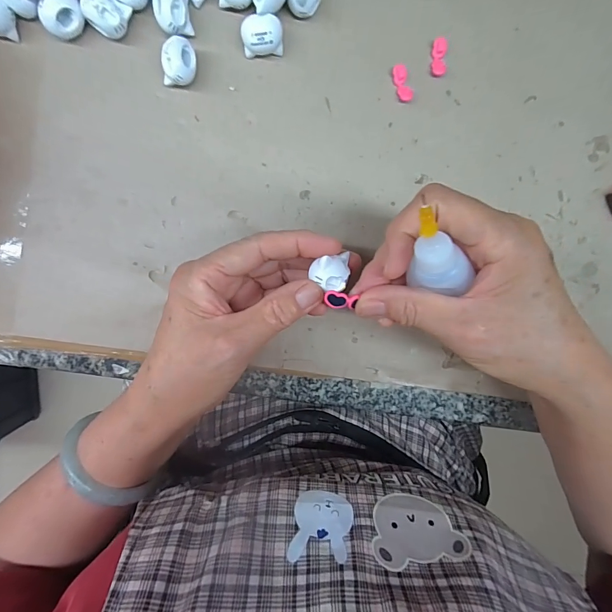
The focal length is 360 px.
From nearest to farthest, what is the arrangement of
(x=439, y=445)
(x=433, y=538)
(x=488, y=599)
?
(x=488, y=599) < (x=433, y=538) < (x=439, y=445)

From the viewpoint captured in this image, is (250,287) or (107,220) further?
(107,220)

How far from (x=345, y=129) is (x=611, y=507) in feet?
0.996

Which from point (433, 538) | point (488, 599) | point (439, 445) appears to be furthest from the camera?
point (439, 445)

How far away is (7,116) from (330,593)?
33.9 cm

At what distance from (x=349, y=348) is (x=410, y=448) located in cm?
13.5

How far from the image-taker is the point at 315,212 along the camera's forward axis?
0.815ft

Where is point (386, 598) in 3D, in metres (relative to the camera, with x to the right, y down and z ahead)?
(0.036, 0.131, 0.160)

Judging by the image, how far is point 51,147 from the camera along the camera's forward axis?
0.787ft

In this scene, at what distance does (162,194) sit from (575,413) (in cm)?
27.7

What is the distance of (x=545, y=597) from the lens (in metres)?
0.182

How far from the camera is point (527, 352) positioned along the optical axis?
16.5 cm

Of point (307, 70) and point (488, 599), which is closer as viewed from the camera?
point (488, 599)

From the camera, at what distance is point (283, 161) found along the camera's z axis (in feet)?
0.800

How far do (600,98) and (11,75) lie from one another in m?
0.405

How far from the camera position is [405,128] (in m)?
0.245

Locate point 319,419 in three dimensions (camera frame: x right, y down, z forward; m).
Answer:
(0.011, 0.097, 0.304)

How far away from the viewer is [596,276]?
26.6 cm

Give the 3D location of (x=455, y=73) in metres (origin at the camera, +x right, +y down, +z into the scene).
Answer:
(0.101, -0.159, 0.243)

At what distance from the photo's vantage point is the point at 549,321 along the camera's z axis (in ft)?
0.526

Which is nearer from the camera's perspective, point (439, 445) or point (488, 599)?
point (488, 599)

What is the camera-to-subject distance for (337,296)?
0.609ft

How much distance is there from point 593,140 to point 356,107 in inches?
6.83
